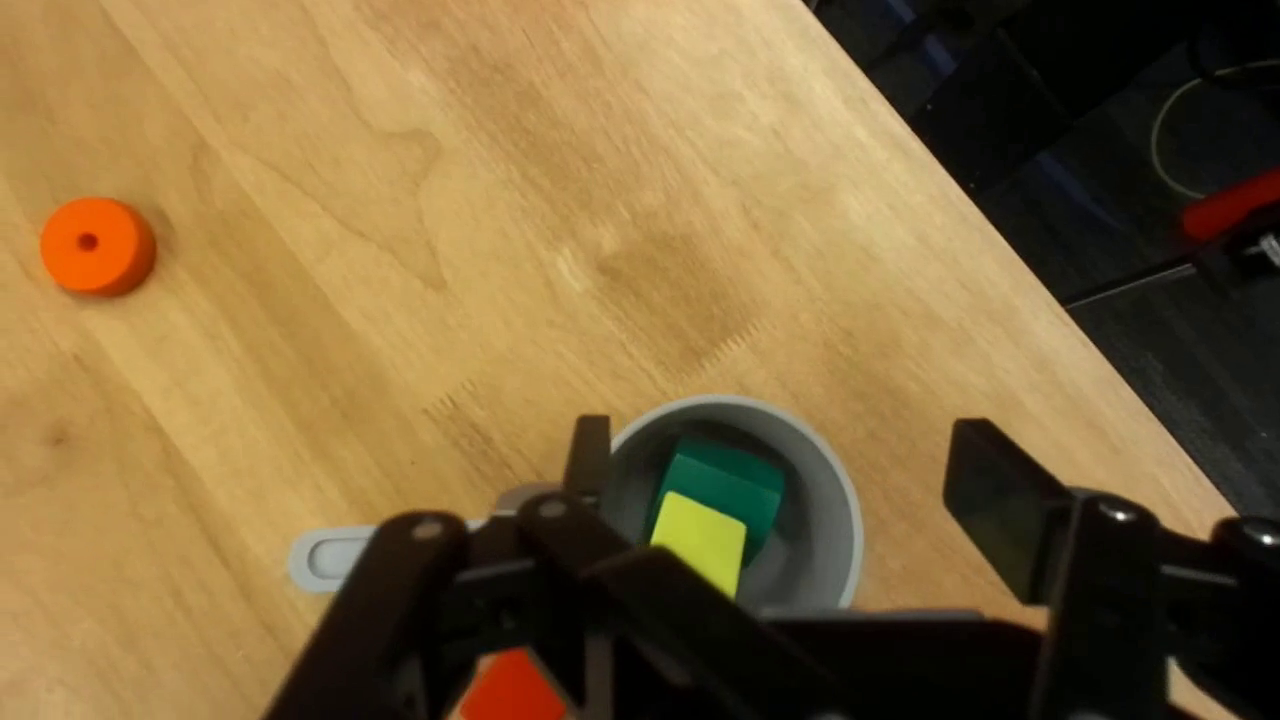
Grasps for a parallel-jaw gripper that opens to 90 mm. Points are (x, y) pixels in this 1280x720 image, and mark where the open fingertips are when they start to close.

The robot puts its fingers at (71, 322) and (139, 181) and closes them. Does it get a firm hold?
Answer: Yes

